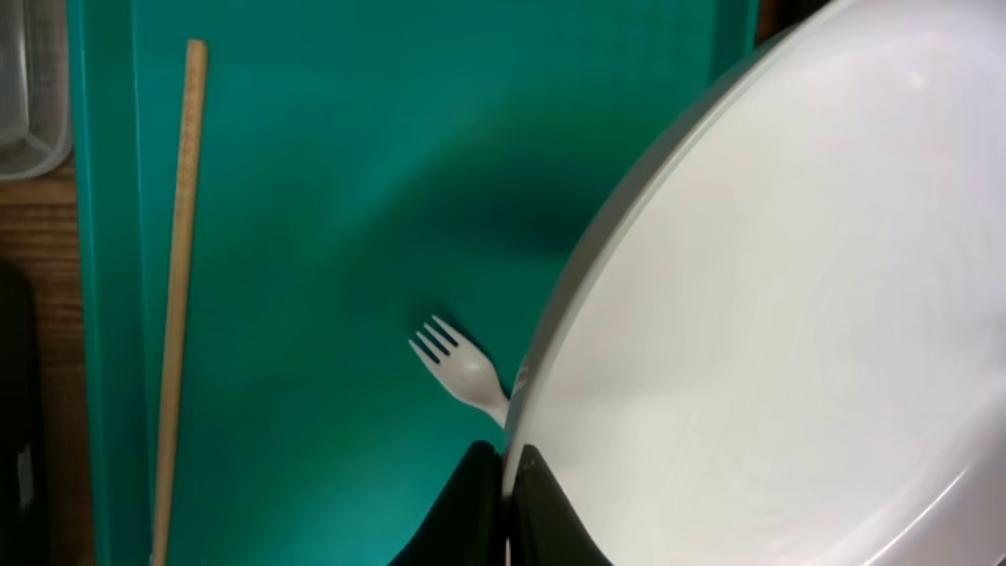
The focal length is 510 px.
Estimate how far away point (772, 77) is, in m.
0.092
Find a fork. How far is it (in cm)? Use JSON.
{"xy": [451, 356], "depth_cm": 25.4}
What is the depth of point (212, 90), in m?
0.212
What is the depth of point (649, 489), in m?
0.110
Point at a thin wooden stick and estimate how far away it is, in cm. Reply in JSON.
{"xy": [194, 95], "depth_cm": 20.9}
